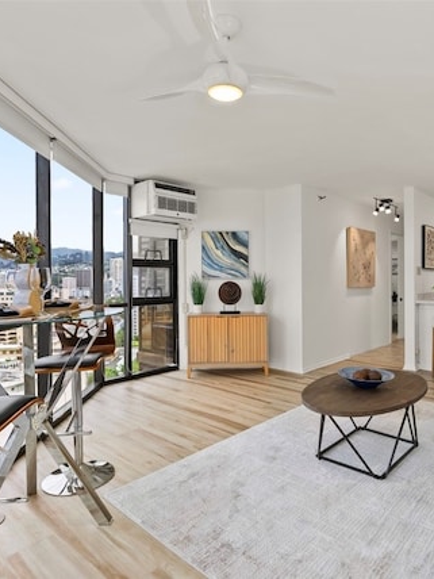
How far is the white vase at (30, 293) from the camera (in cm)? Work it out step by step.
Endpoints: (29, 263), (27, 316)
Actual span ≈ 25.8 cm
Span in pixels = sqrt((29 - 27)^2 + (316 - 263)^2) = 53 px
Focal length ≈ 400 px
Distance from the camera = focal length * actual span / span in pixels = 400 * 25.8 / 53 = 194.7 cm
